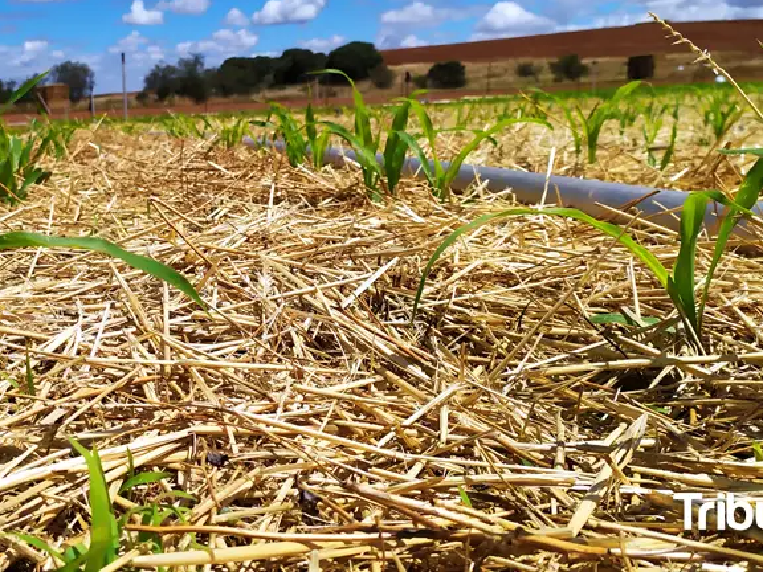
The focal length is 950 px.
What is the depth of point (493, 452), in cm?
77.1
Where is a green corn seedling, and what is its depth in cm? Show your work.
Location: (664, 277)
Opposite edges: (447, 237), (696, 261)
Apparent span = sqrt((696 - 447)**2 + (261 - 237)**2) = 250 px
Physical span ~ 22.9 cm
Depth = focal length * physical span / apparent span = 950 * 22.9 / 250 = 87.0 cm
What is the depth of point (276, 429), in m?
0.779
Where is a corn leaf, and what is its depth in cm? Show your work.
Location: (542, 211)
Opposite edges: (439, 245), (648, 250)
Apparent span = sqrt((648 - 439)**2 + (250 - 245)**2) = 209 px
Physical span ~ 19.1 cm
Depth = focal length * physical span / apparent span = 950 * 19.1 / 209 = 86.8 cm
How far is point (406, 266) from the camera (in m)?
1.110
